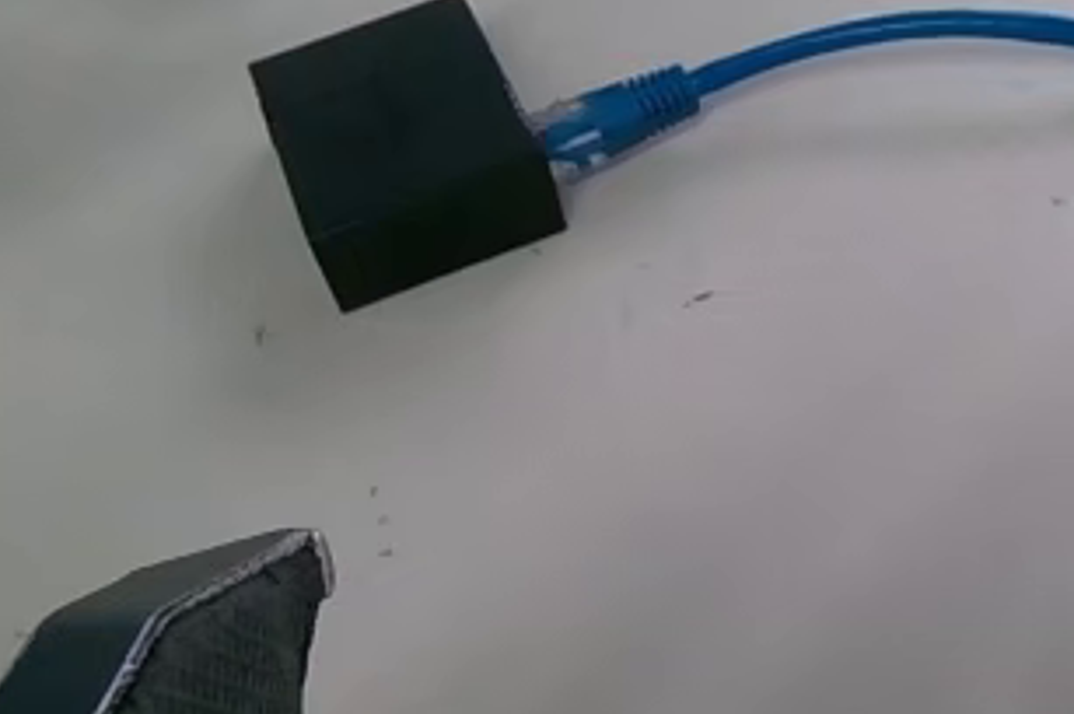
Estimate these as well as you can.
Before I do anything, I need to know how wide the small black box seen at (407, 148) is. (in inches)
1.6 inches
